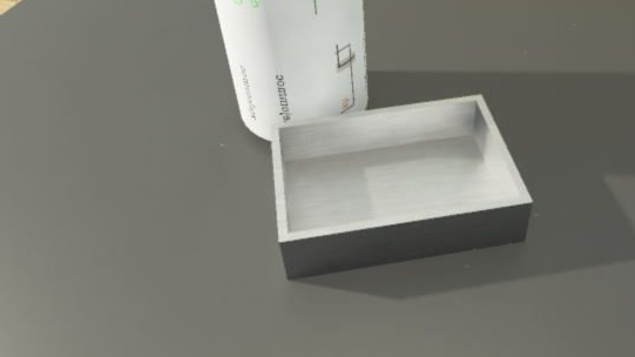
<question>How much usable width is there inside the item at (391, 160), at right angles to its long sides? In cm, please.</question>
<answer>6cm</answer>
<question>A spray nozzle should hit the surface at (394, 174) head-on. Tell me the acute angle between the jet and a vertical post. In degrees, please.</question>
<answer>0°</answer>
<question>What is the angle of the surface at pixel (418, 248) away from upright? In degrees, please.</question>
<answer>0°</answer>
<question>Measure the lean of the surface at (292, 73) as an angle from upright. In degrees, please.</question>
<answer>0°</answer>
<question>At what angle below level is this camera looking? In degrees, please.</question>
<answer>46°</answer>
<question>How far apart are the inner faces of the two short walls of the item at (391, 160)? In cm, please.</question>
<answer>9cm</answer>
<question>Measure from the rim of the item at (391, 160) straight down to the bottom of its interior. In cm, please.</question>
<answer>2cm</answer>
